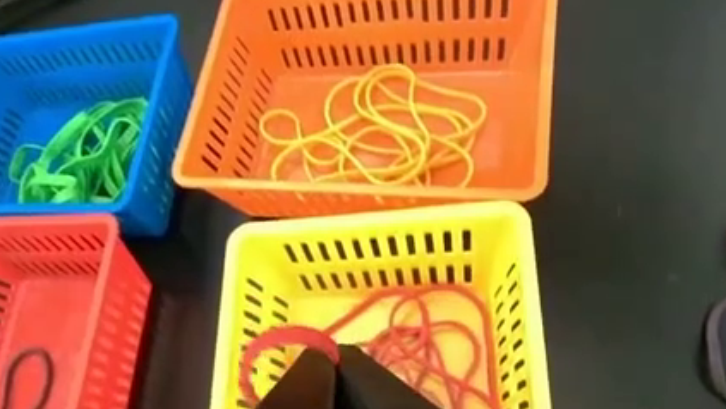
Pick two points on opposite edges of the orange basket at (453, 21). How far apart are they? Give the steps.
Actual span: about 15.2 cm
Opposite edges: (193, 103), (552, 77)
Span in pixels = sqrt((552 - 193)^2 + (103 - 77)^2) = 360 px
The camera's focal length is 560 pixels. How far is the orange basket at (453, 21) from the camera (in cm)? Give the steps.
Depth = focal length * actual span / span in pixels = 560 * 15.2 / 360 = 23.6 cm
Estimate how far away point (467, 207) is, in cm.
20.1
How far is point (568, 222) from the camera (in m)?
0.243
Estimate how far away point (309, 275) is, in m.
0.246
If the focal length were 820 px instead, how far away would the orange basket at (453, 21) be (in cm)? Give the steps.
Depth = focal length * actual span / span in pixels = 820 * 15.2 / 360 = 34.6 cm
